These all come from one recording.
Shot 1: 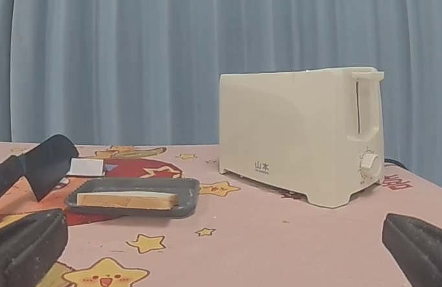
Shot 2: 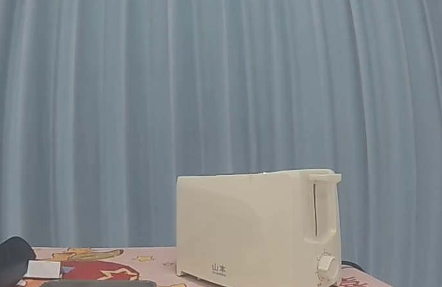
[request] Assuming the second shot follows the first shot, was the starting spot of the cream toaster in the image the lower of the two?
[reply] no
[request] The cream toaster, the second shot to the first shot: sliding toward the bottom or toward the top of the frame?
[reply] toward the top
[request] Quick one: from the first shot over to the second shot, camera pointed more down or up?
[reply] up
